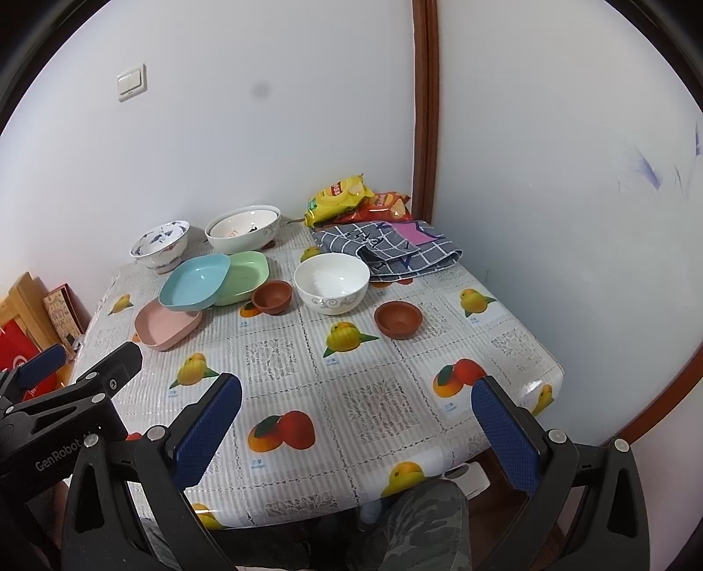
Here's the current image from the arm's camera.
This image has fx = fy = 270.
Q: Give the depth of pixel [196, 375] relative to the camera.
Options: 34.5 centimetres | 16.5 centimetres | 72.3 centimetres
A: 34.5 centimetres
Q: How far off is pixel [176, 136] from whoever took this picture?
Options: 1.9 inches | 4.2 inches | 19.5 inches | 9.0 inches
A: 19.5 inches
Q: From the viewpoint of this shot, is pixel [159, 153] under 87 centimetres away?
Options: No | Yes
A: Yes
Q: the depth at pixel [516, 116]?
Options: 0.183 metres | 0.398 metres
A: 0.398 metres
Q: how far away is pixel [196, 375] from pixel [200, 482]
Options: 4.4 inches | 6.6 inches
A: 6.6 inches
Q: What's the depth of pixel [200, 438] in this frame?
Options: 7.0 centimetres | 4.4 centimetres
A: 7.0 centimetres
